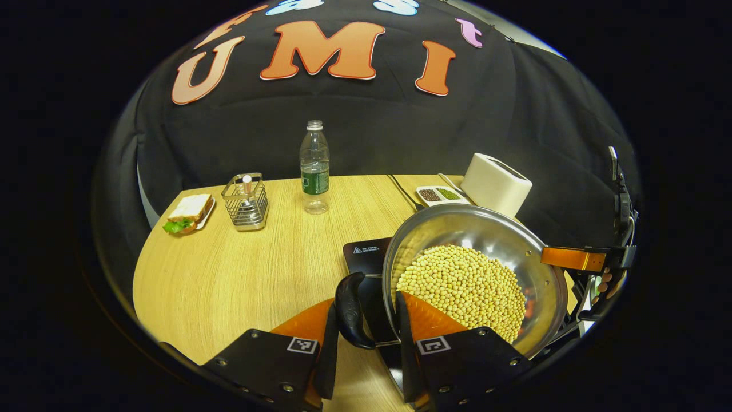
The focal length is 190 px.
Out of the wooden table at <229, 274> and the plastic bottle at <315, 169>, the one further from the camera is the plastic bottle.
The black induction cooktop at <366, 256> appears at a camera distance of twenty-six centimetres.
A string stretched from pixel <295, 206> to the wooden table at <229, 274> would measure twenty-five centimetres.
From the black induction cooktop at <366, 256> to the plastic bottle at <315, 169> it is twenty-three centimetres.
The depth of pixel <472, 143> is seventy-one centimetres.
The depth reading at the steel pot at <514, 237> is twenty-one centimetres.
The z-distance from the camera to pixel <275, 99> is forty-three centimetres.
